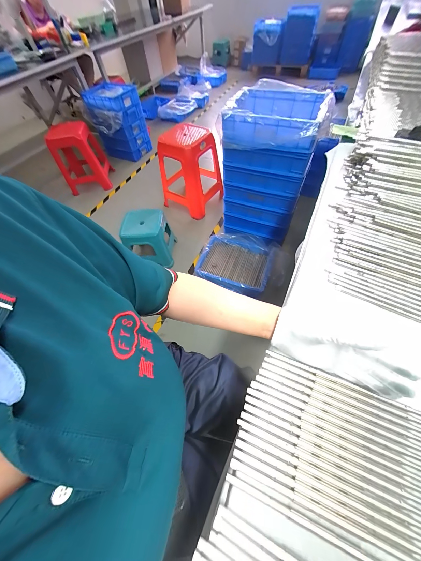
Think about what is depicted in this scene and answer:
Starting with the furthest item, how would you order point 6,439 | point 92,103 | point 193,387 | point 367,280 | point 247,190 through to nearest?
point 92,103 → point 247,190 → point 193,387 → point 367,280 → point 6,439

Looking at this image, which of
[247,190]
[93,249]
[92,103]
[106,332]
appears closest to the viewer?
[106,332]

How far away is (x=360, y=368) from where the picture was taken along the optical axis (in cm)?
26.5

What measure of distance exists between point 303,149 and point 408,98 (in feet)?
1.06

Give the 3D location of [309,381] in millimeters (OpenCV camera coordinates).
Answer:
(137, 141, 285)

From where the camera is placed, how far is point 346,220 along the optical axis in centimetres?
44.4

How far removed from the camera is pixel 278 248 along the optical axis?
120.7 centimetres

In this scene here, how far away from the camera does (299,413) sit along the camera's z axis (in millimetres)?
265

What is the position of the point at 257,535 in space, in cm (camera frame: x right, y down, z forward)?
(4.8, 26.4, 21.2)

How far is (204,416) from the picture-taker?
40.5 cm

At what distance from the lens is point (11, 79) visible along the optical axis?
152.2 centimetres

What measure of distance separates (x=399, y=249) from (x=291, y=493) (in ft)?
1.38

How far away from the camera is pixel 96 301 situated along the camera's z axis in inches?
7.11

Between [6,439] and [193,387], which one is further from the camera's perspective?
[193,387]

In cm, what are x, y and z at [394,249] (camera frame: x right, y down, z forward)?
(34.2, -5.7, 38.0)

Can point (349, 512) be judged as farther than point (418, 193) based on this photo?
No

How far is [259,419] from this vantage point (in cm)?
26.4

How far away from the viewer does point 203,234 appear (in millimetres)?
1867

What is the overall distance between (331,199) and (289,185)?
0.55 metres

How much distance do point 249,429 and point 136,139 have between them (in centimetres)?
257.7

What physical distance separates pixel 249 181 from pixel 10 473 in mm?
1170

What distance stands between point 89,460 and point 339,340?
257 mm

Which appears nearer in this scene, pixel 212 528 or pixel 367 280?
pixel 212 528
